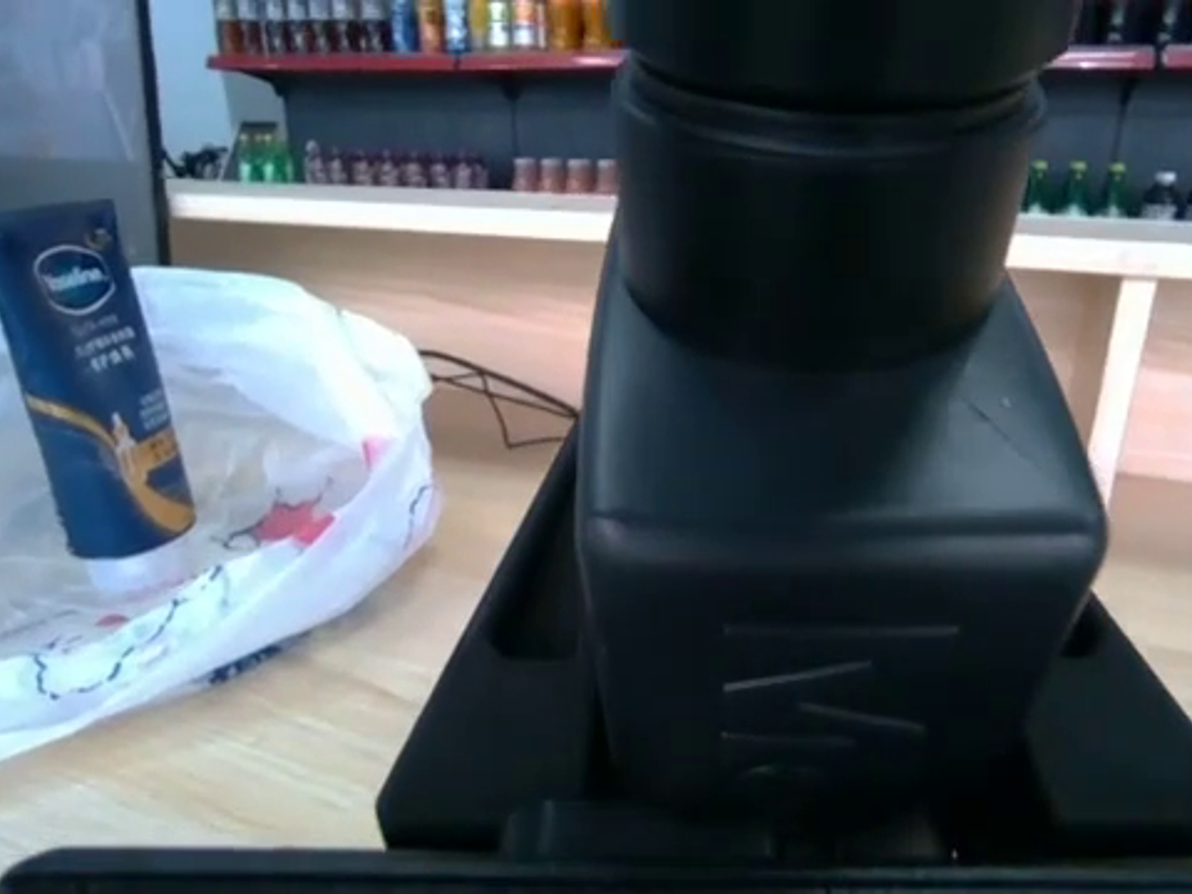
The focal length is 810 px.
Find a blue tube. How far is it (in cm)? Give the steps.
Position in the image: (68, 301)
Opposite edges: (40, 208), (136, 555)
Apparent size = sqrt((136 - 40)^2 + (555 - 208)^2) = 360 px
Real size: about 17.4 cm
Distance = focal length * real size / apparent size = 810 * 17.4 / 360 = 39.1 cm
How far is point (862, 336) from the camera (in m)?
0.063
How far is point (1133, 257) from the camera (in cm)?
45.2
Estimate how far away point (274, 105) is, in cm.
215.6
